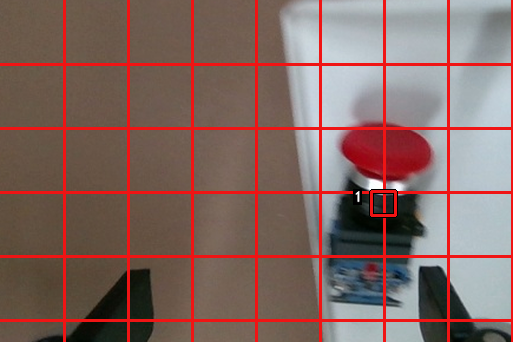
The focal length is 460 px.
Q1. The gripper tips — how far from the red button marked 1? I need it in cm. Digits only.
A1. 13.0

